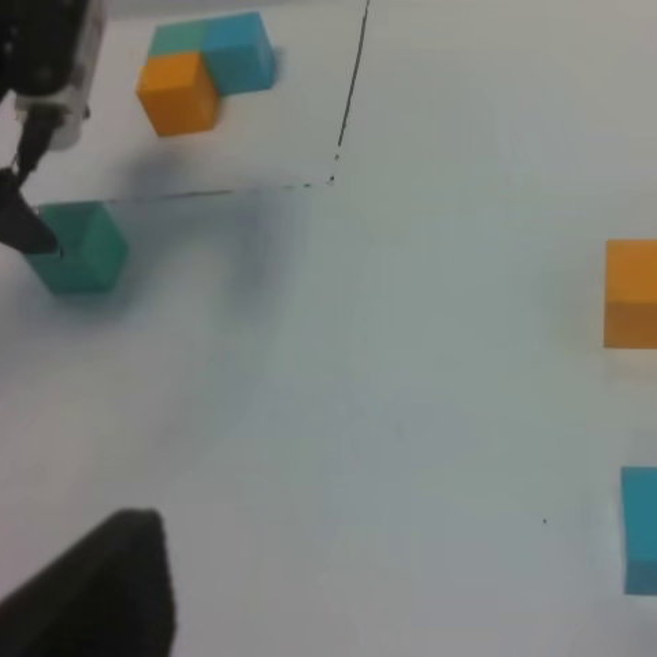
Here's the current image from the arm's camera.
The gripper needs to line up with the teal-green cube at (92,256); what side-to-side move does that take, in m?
left by 0.167 meters
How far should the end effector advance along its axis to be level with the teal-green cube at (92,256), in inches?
13.5 inches
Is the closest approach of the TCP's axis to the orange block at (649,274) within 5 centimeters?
no
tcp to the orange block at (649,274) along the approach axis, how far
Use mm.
260 millimeters
